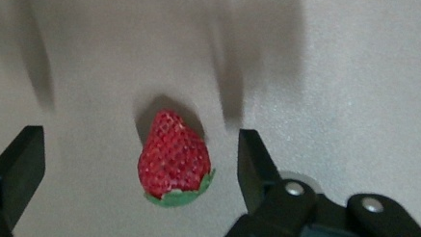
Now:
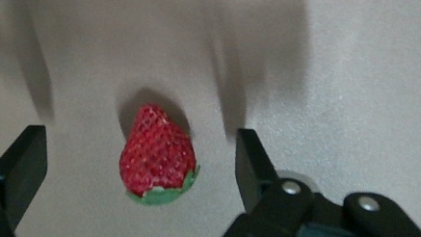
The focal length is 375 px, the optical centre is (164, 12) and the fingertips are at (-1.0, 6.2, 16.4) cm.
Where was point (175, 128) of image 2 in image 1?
[191, 133]
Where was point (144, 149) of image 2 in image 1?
[163, 153]
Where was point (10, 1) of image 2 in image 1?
out of view
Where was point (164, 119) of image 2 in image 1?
[180, 125]
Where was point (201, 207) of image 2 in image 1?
[215, 209]
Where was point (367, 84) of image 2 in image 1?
[375, 91]
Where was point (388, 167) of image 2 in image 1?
[396, 170]
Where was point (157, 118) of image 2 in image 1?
[174, 124]
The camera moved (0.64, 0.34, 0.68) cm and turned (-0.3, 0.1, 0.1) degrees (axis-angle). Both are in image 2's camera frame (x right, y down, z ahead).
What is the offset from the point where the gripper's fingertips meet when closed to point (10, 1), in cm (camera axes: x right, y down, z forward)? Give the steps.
Match in image 1: out of view, so can't triangulate
Depth ≈ 15.4 cm
Right of the camera = (x - centre x) * depth / focal length = (10 - 164) * 15.4 / 375 = -6.3 cm
Down from the camera = (y - centre y) * depth / focal length = (1 - 12) * 15.4 / 375 = -0.5 cm
Offset = (right, down, depth) - fingertips = (-6.3, -0.5, 15.4) - (-1.0, 6.2, 16.4) = (-5.3, -6.7, -1.0) cm
Would the fingertips close on that exact spot? no
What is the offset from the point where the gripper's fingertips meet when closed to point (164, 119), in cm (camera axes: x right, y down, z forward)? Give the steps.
Match in image 1: (180, 125)
Lens distortion: small
With the camera's turn undone = (180, 125) rotated by (0.3, -0.1, -0.1) degrees = (180, 123)
Disparity in x = 180 - 164 = 16 px
Pixels from centre = 180 - 164 = 16 px
Depth = (focal length * move right - pixels from centre * move ahead) / disparity = (375 * 0.64 - 16 * 0.68) / 16 = (240 - 10.88) / 16 = 229.12 / 16 = 14.3 cm
Right of the camera = (x - centre x) * depth / focal length = (164 - 164) * 14.3 / 375 = 0.0 cm
Down from the camera = (y - centre y) * depth / focal length = (119 - 12) * 14.3 / 375 = 4.1 cm
Offset = (right, down, depth) - fingertips = (0.0, 4.1, 14.3) - (-1.0, 6.2, 16.4) = (1.0, -2.1, -2.1) cm
Would the fingertips close on that exact spot? no
